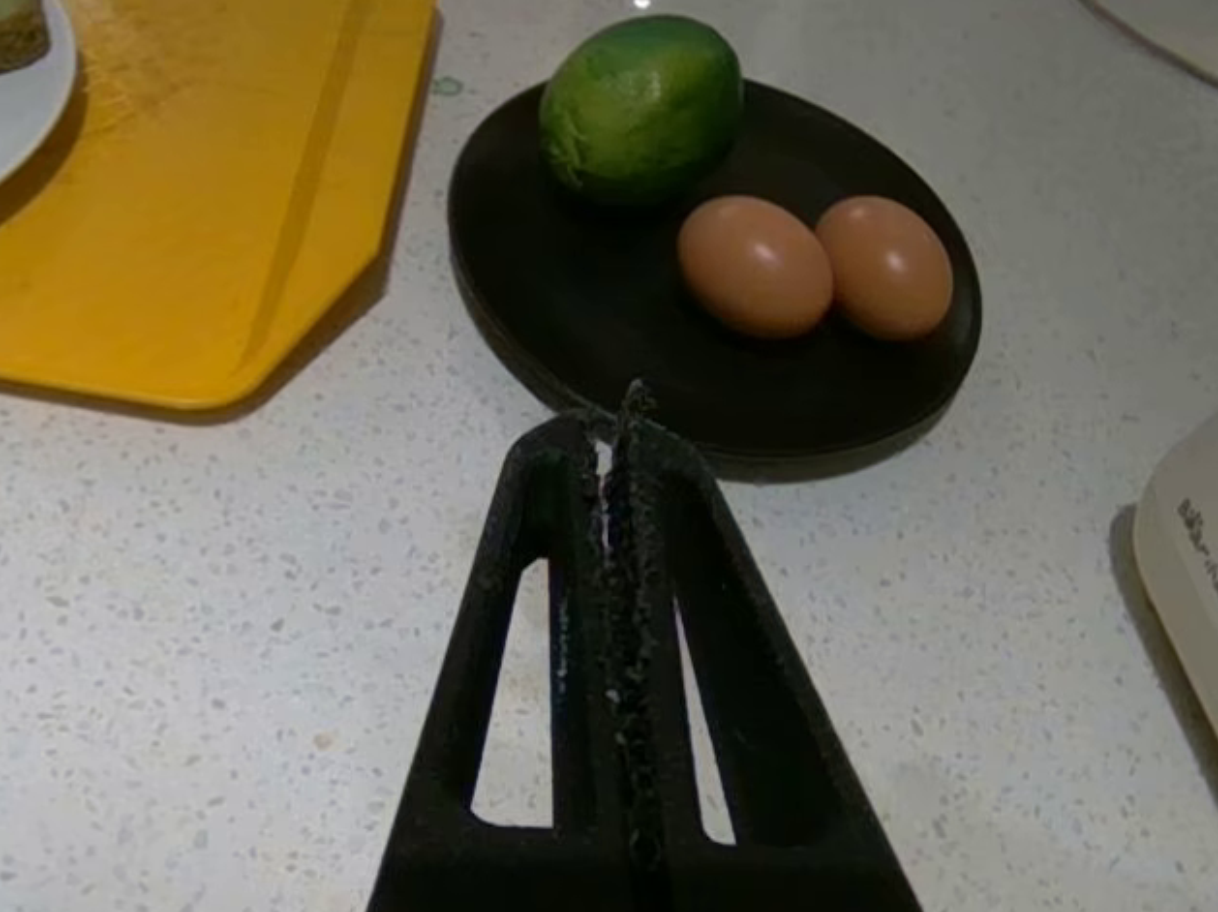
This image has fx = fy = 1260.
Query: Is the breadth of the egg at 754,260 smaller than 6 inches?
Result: yep
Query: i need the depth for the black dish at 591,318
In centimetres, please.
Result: 44.7 centimetres
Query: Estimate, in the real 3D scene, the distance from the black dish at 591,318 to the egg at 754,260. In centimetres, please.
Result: 6.0 centimetres
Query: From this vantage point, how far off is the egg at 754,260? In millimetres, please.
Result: 429 millimetres
